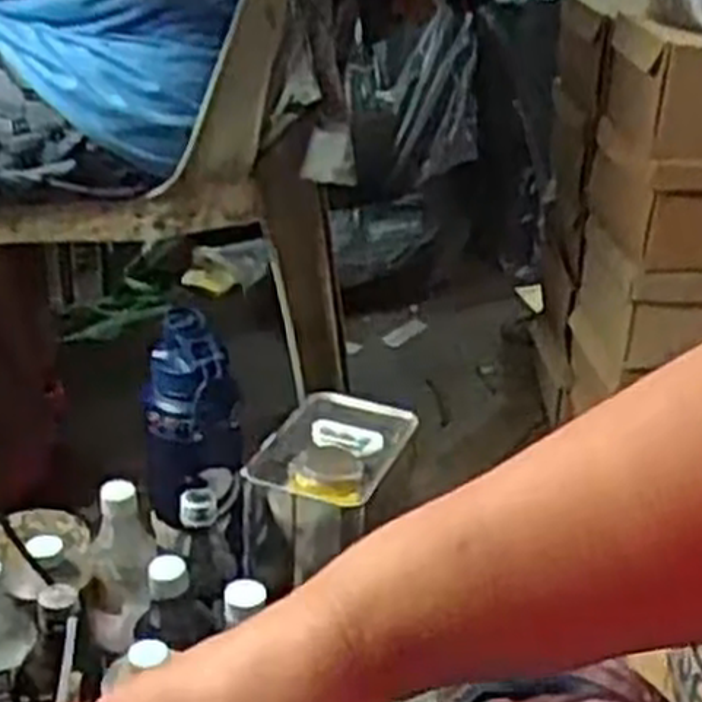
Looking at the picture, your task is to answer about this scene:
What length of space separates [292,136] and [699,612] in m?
0.733

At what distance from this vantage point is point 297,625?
1.088ft

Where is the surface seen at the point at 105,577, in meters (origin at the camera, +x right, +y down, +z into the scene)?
(-0.212, 0.195, 0.957)

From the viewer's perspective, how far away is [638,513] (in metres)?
0.336

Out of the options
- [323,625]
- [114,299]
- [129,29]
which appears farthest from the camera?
[114,299]

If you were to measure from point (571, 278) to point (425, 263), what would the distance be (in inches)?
18.20

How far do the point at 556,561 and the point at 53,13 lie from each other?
28.91 inches

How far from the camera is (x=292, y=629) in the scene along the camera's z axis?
0.330m

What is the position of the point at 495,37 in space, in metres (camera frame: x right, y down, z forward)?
(0.206, -0.446, 1.657)

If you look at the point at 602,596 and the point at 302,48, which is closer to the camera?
the point at 602,596

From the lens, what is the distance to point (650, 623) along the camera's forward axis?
34.4 centimetres

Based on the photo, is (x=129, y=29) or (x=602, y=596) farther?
(x=129, y=29)

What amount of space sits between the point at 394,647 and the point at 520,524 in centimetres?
5.3

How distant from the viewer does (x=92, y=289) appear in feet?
5.418

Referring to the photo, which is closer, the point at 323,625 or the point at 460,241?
the point at 323,625

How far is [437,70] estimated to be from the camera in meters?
1.635

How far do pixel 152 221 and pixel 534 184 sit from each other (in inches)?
36.60

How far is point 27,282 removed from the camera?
1.477 metres

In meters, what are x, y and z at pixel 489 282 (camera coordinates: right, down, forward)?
(0.213, -0.104, 1.747)

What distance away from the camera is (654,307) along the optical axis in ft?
3.617

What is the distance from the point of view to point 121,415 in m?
1.645

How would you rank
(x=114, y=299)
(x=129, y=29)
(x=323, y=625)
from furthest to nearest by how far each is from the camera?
(x=114, y=299) > (x=129, y=29) > (x=323, y=625)

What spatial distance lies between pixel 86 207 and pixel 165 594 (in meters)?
0.337
